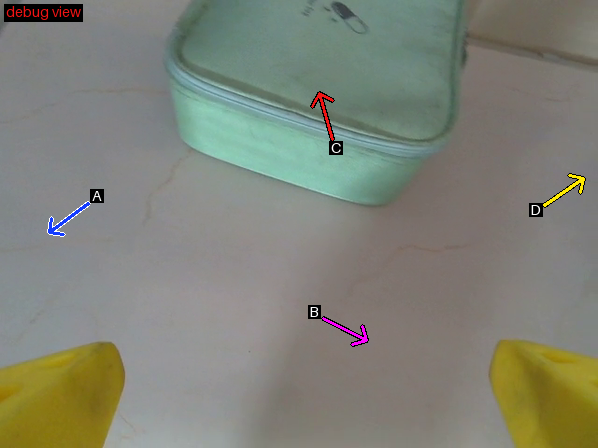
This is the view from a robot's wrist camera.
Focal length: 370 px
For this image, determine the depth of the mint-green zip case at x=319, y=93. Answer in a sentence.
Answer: The mint-green zip case at x=319, y=93 has a depth from the camera of 10.5 in.
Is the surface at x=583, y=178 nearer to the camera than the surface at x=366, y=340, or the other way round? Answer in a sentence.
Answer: The nearer to the camera, of the surface at x=366, y=340 and the surface at x=583, y=178, is the surface at x=366, y=340.
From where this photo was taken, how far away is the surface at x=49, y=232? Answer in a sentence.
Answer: Relative to the camera, the surface at x=49, y=232 sits at a depth of 11.2 in.
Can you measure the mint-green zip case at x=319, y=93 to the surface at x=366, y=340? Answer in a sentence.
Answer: The real-world distance between the mint-green zip case at x=319, y=93 and the surface at x=366, y=340 is approximately 7.6 in.
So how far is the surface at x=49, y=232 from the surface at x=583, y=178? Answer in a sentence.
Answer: The real-world distance between the surface at x=49, y=232 and the surface at x=583, y=178 is approximately 20.6 in.
